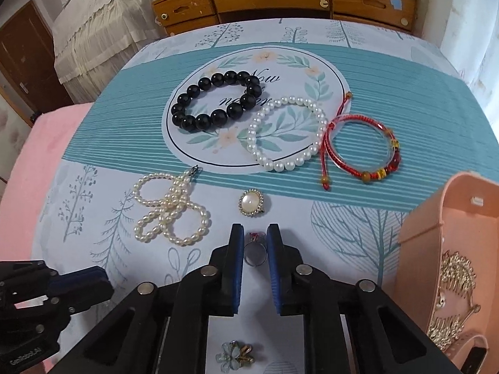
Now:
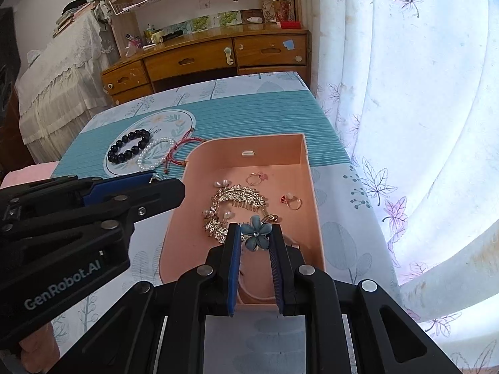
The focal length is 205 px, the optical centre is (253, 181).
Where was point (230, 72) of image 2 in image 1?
[321, 15]
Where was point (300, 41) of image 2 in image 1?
[409, 4]
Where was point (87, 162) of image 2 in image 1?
[130, 117]
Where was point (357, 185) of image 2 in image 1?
out of view
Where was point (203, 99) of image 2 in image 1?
[335, 43]
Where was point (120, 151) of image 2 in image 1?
[196, 106]
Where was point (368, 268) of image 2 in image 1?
out of view
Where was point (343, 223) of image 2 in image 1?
out of view
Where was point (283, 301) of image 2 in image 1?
on the gripper
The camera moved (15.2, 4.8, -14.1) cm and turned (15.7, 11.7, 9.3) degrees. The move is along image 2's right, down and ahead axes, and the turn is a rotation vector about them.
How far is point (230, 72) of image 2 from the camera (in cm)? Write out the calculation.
In image 1: (321, 15)
Lens distortion: too large to triangulate
Depth ~ 91.1 cm
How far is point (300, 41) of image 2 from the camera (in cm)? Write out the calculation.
In image 1: (409, 4)
Lens distortion: too large to triangulate
Depth ~ 76.3 cm
